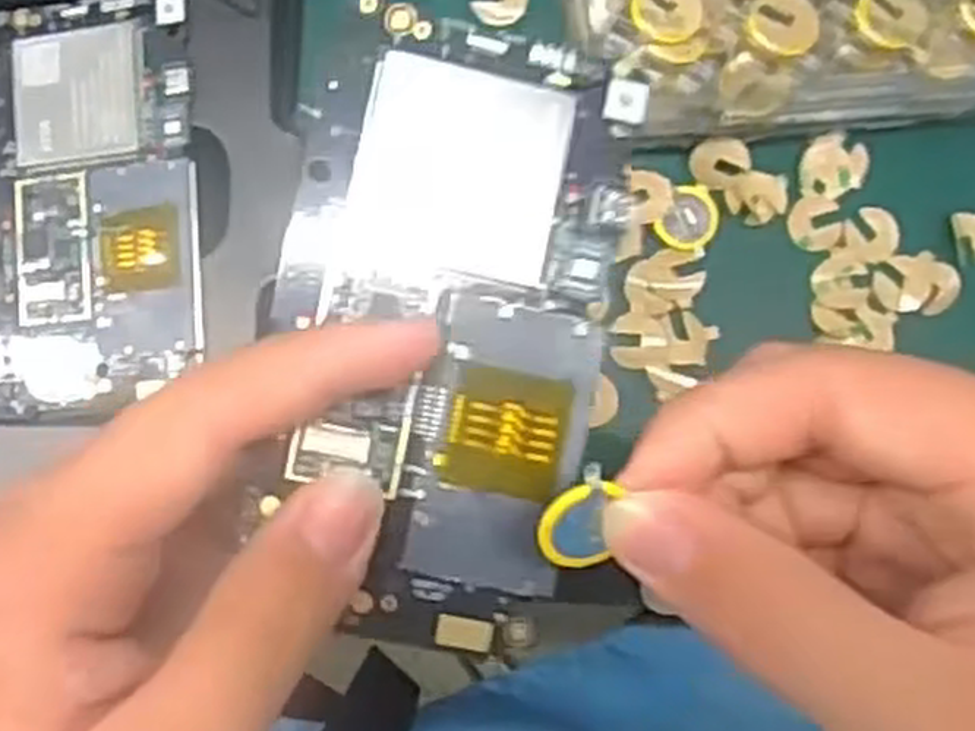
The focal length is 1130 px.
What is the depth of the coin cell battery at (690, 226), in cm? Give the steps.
Edges: (704, 188), (673, 252)
True size ≈ 2.3 cm
Size in pixels = √((704 − 673)² + (252 − 188)²) = 71 px
Depth = focal length × true size ÷ size in pixels = 1130 × 2.3 ÷ 71 = 36.6 cm
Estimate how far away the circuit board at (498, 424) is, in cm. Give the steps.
Edges: (491, 33), (380, 634)
True size ≈ 12.5 cm
Size in pixels = √((491 − 380)² + (634 − 33)²) = 611 px
Depth = focal length × true size ÷ size in pixels = 1130 × 12.5 ÷ 611 = 23.1 cm
